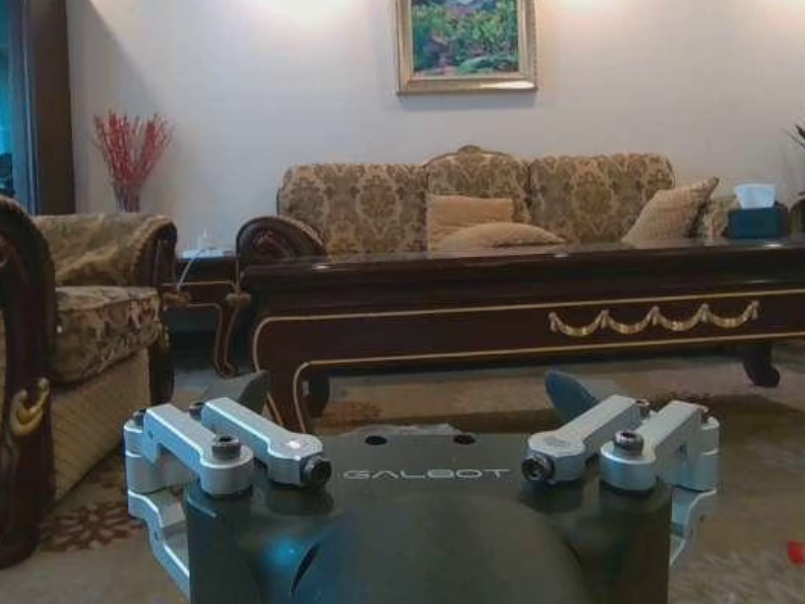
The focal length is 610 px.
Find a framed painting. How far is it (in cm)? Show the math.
Location: (465, 32)
Endpoints: (396, 35), (535, 35)
Size in the image = 535 − 396 = 139 px
Real size ≈ 80.4 cm
Distance = focal length × real size ÷ size in the image = 610 × 80.4 ÷ 139 = 352.8 cm
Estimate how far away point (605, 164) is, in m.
3.22
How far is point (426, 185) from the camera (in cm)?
319.7
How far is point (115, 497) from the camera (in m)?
1.36
